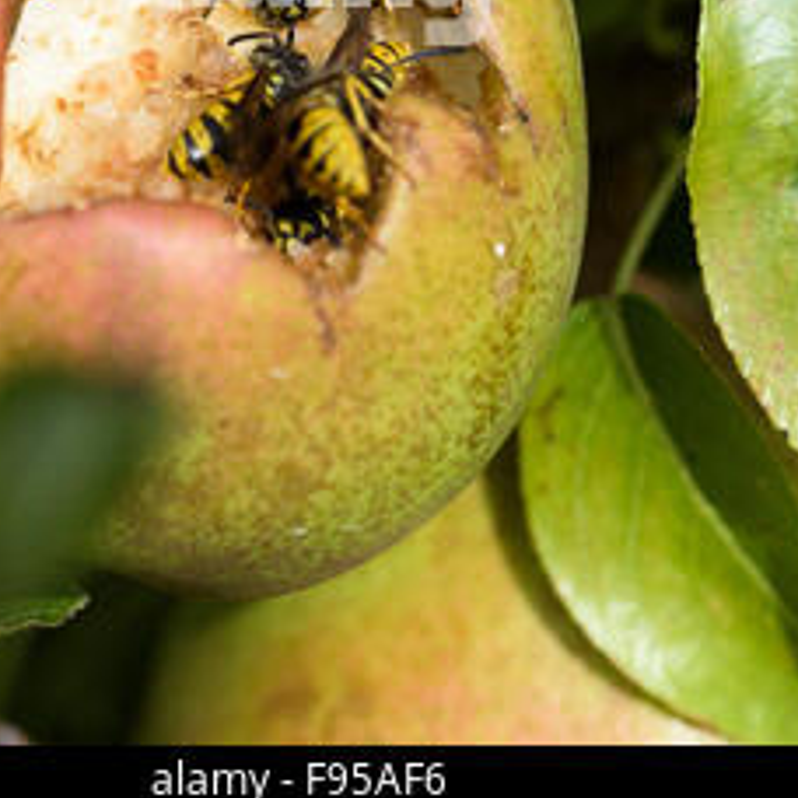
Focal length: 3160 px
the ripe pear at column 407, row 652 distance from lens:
20.1 cm.
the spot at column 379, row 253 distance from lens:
16.5 cm.
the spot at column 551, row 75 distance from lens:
17.3 cm.
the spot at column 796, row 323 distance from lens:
17.7 cm.
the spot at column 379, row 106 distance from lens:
16.9 cm.
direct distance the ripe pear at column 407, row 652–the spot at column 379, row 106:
4.8 cm.
